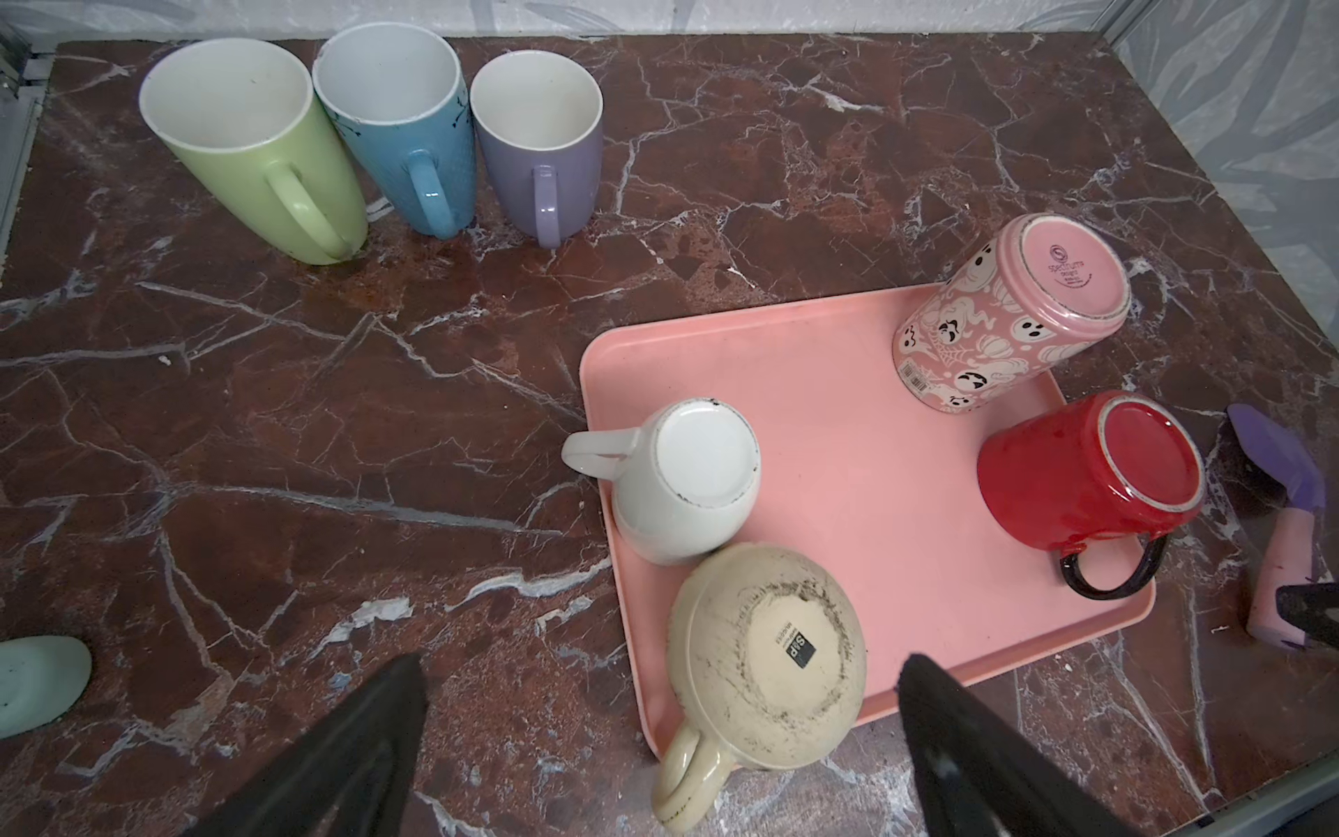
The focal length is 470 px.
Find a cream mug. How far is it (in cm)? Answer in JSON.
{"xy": [764, 664], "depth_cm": 20.7}
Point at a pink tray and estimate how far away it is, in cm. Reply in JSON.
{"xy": [867, 498], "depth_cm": 33.9}
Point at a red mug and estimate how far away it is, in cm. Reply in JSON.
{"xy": [1095, 472], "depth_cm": 27.9}
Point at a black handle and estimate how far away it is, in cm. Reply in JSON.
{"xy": [1151, 562], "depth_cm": 28.4}
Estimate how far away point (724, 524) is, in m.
0.227
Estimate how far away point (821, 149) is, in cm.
46.2
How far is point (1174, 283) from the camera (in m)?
0.472
